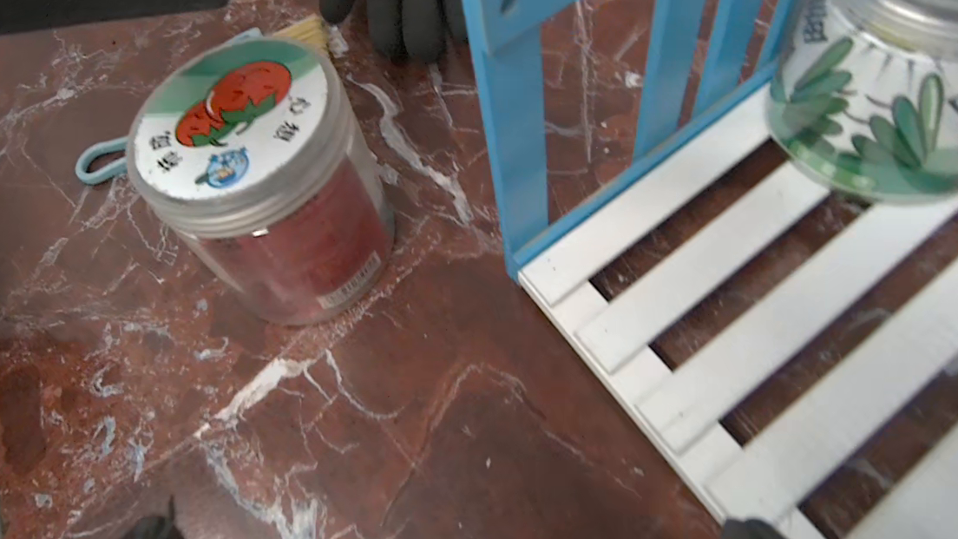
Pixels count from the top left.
the tomato-lidded seed container at column 251, row 165 width, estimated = 7 centimeters
